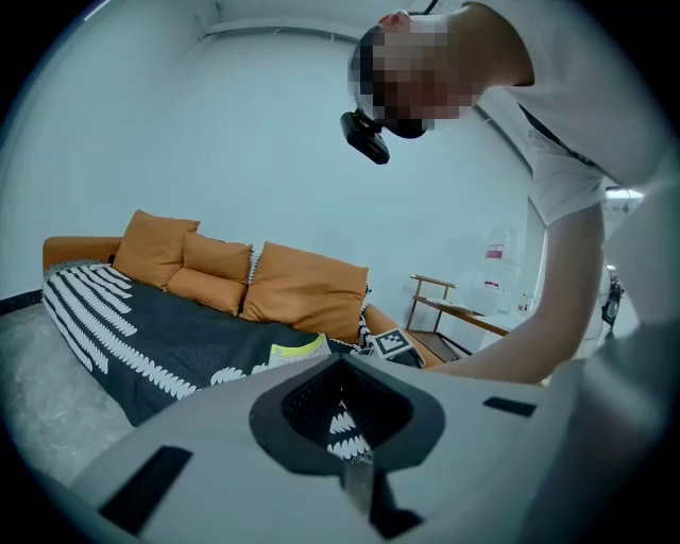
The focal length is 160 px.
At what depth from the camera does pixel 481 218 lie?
1.073 meters

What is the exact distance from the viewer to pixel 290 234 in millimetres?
868

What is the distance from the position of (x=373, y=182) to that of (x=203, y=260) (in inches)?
40.41

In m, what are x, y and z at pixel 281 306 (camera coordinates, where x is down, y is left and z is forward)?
(0.138, 0.239, 0.630)

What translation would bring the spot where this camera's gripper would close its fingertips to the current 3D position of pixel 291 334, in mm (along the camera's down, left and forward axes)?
(178, 187, 460)

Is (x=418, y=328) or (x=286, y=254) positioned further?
(x=418, y=328)

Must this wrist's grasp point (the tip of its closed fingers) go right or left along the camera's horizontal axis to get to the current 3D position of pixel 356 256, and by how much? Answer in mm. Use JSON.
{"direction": "right", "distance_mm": 96}

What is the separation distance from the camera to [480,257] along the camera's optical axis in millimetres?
1037

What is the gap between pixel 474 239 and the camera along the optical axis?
108.1 cm

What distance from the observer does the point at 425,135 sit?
0.906m

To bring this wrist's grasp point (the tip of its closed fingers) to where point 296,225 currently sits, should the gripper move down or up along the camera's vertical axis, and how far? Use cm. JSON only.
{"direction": "up", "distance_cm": 32.2}

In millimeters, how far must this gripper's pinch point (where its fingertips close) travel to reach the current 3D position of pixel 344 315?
584

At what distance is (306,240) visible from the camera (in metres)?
0.889

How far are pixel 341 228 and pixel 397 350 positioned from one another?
30.43 inches

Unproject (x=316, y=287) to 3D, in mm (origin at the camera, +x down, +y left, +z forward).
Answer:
(62, 100, 688)

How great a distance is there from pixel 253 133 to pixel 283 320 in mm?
1108

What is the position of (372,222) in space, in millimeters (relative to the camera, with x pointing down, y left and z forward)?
(-310, -203, 940)

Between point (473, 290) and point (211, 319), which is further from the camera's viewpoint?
point (473, 290)

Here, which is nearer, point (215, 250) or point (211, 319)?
point (211, 319)

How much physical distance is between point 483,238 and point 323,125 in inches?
58.71

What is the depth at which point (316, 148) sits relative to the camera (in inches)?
32.23

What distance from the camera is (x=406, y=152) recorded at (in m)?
0.908

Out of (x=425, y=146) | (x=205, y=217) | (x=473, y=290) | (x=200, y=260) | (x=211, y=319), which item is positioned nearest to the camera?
(x=211, y=319)

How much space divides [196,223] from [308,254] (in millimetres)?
647

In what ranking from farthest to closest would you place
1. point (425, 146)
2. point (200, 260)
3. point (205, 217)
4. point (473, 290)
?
point (473, 290), point (425, 146), point (205, 217), point (200, 260)

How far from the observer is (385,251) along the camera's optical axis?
3.210 ft

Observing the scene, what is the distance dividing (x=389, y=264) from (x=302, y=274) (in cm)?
57.4
